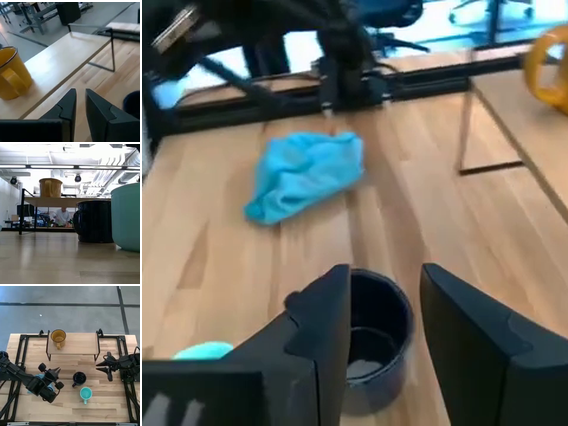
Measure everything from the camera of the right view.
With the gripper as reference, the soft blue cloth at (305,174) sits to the left.
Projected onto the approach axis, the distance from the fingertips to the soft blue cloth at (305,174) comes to 421mm.
